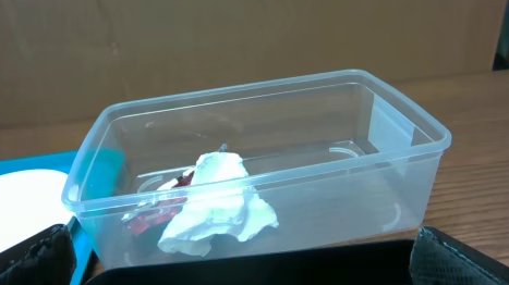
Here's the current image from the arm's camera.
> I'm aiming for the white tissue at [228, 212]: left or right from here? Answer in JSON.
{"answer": "left"}
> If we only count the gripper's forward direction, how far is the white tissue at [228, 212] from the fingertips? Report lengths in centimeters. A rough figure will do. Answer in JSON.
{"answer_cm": 16}
